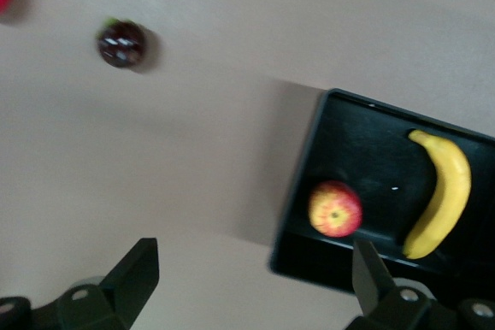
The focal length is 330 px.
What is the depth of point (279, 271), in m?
0.418
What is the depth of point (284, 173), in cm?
48.9
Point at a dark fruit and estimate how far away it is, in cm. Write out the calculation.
Pixel: (122, 43)
Endpoints: (97, 44), (145, 44)
Span in the image = 145 - 97 = 48 px
Real span ≈ 5.8 cm
Depth = focal length · real span / span in the image = 330 · 5.8 / 48 = 39.9 cm
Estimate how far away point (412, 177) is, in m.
0.484
